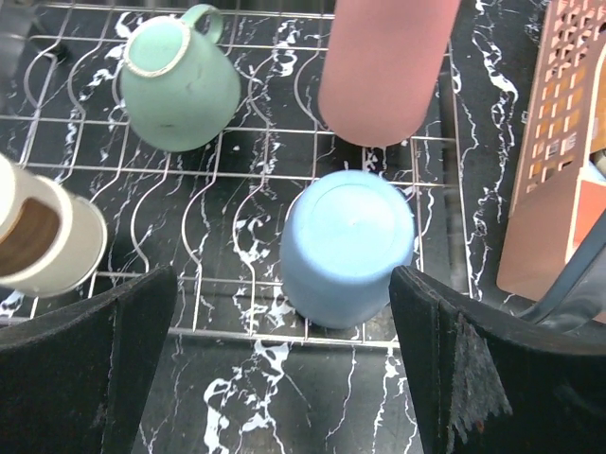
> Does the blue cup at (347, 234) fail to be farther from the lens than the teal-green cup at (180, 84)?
yes
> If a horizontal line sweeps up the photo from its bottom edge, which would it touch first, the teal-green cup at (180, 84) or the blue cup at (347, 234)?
the blue cup
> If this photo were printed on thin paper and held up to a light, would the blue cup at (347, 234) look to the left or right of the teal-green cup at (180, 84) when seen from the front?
right
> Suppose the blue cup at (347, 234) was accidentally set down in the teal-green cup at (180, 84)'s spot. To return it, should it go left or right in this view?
right
